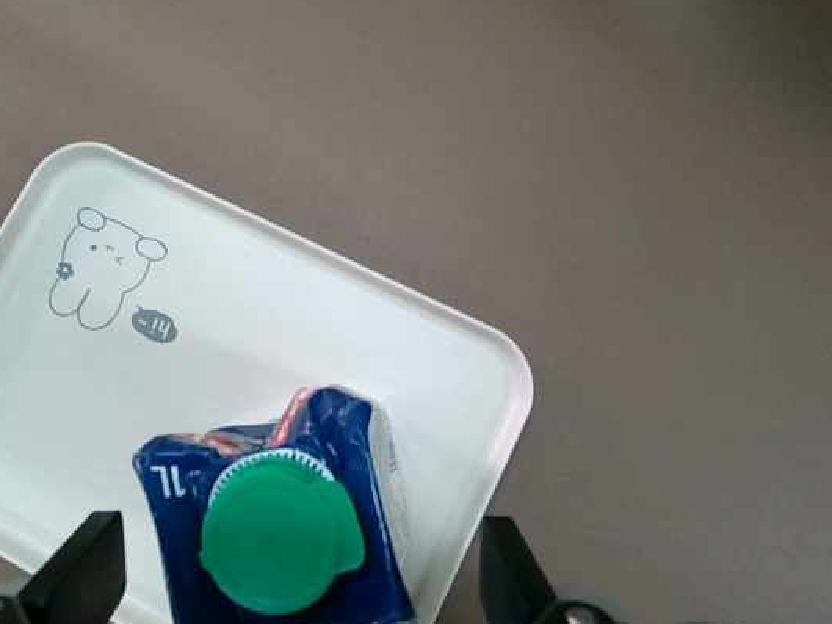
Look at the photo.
which direction should the gripper slide sideways so it gets farther from the tray at pixel (133, 308)?

right

Say whether the green cap at pixel (279, 527) appears up or down from the tray at pixel (133, 308) in the image.

down

left or right: which way does the tray at pixel (133, 308) go to reach the green cap at pixel (279, 527)?

right

The green cap at pixel (279, 527) is fixed in place. Closer to the camera or farther from it: which way does the tray at pixel (133, 308) have to go to reach it?

closer

